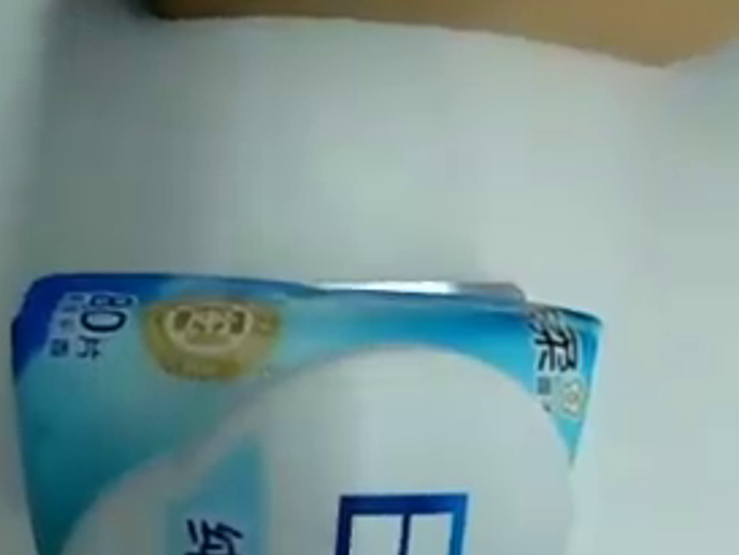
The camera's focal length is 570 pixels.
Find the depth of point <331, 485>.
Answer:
6.8 centimetres
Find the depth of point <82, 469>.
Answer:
6.4 centimetres
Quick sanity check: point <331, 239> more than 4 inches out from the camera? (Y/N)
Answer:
Y
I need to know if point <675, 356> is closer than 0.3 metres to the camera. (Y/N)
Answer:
Y
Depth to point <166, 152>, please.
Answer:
12.9 centimetres
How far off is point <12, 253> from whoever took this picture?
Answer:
11.9 centimetres
